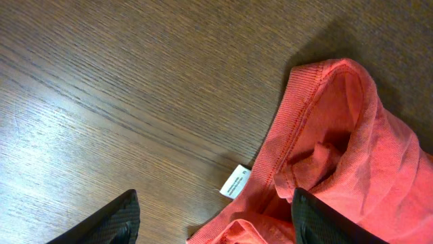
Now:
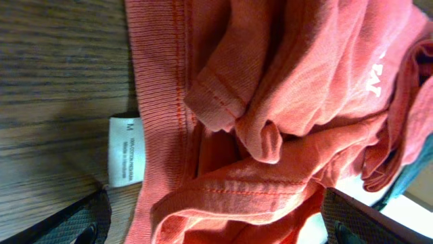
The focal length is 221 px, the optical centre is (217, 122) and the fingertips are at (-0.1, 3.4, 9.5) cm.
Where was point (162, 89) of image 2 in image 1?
[266, 164]
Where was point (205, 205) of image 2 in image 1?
[257, 227]
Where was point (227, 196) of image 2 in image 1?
[270, 233]
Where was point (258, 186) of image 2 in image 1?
[289, 242]
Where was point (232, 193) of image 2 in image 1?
[273, 233]
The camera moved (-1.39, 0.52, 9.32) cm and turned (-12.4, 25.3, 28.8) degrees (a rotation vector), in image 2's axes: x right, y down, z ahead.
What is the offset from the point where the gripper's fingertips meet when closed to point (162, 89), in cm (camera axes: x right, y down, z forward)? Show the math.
Same point in image 1: (266, 164)
Lens distortion: small
With the camera's turn undone = (266, 164) rotated by (12.4, -25.3, -28.8) degrees = (173, 113)
Parallax in y = 113 - 89 = 24 px
Pixels from centre = 113 - 122 = -9 px
Depth = (focal length * move down - pixels from centre * move ahead) / parallax = (221 * 0.52 - (-9) * 9.32) / 24 = (114.92 - (-83.88)) / 24 = 198.8 / 24 = 8.3 cm
Right of the camera = (x - centre x) * depth / focal length = (162 - 217) * 8.3 / 221 = -2.1 cm
Down from the camera = (y - centre y) * depth / focal length = (89 - 122) * 8.3 / 221 = -1.2 cm
Offset = (right, down, depth) - fingertips = (-2.1, -1.2, 8.3) - (-0.1, 3.4, 9.5) = (-2.0, -4.6, -1.2) cm
Is that point where the fingertips would close? no
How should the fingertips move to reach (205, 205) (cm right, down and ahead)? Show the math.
Same point in image 1: (257, 227)
Lens distortion: small
With the camera's turn undone = (257, 227) rotated by (12.4, -25.3, -28.8) degrees = (193, 167)
Parallax in y = 167 - 205 = -38 px
Pixels from centre = 167 - 122 = 45 px
Depth = (focal length * move down - pixels from centre * move ahead) / parallax = (221 * 0.52 - 45 * 9.32) / (-38) = (114.92 - 419.4) / (-38) = -304.48 / (-38) = 8.0 cm
Right of the camera = (x - centre x) * depth / focal length = (205 - 217) * 8.0 / 221 = -0.4 cm
Down from the camera = (y - centre y) * depth / focal length = (205 - 122) * 8.0 / 221 = 3.0 cm
Offset = (right, down, depth) - fingertips = (-0.4, 3.0, 8.0) - (-0.1, 3.4, 9.5) = (-0.3, -0.4, -1.5) cm
Is that point where the fingertips would close? maybe
